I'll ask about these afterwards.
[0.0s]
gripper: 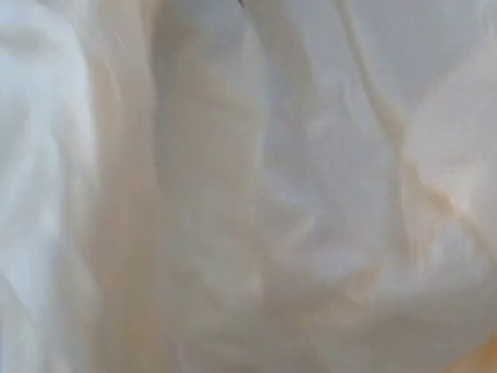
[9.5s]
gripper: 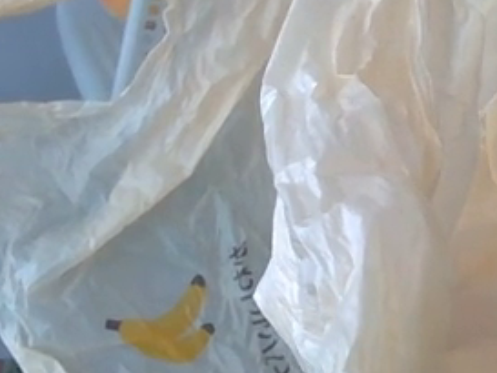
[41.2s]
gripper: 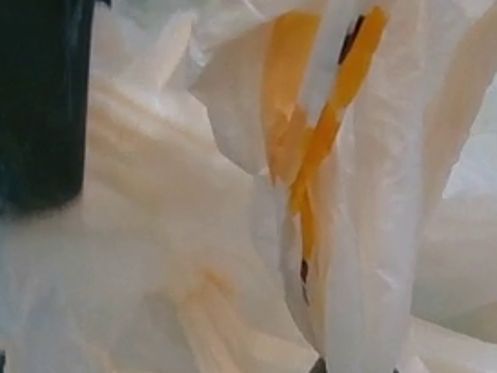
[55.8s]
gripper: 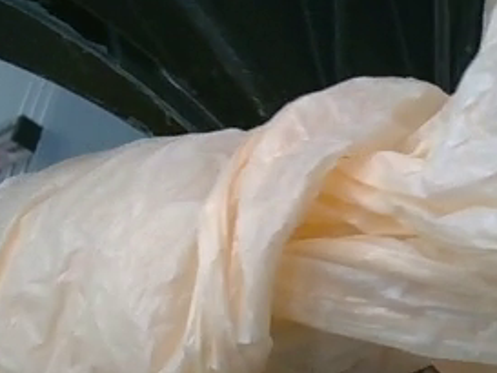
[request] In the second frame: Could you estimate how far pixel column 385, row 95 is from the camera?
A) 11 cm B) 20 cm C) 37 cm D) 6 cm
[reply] A
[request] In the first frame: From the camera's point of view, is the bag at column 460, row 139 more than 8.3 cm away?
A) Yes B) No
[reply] A
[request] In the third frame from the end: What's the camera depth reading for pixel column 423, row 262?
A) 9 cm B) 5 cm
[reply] A
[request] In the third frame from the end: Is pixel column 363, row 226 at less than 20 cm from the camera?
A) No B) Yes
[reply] B
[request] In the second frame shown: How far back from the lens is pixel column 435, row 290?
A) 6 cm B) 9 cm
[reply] B
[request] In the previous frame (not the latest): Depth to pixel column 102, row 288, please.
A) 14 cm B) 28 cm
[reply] A
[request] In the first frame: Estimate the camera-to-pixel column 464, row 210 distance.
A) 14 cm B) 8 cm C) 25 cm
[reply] A
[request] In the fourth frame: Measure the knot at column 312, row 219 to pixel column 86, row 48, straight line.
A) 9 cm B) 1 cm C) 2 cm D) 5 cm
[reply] D
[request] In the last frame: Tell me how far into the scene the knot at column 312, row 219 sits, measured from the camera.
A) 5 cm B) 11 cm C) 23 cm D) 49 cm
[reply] B
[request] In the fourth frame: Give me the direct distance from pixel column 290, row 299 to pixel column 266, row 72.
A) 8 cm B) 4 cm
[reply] B
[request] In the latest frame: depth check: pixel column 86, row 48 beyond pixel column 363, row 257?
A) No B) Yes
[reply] B
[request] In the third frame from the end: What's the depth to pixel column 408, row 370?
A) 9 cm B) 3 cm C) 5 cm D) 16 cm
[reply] A
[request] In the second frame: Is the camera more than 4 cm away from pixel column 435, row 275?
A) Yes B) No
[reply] A
